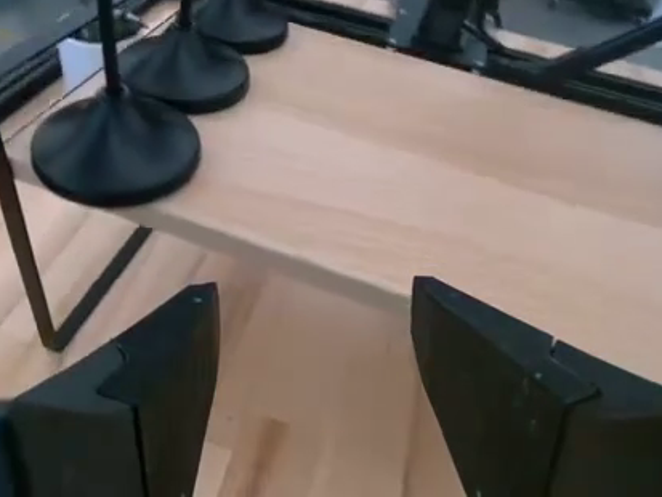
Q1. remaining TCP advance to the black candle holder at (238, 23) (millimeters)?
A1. 221 mm

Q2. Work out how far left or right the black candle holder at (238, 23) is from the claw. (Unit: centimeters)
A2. 3.1 cm to the left

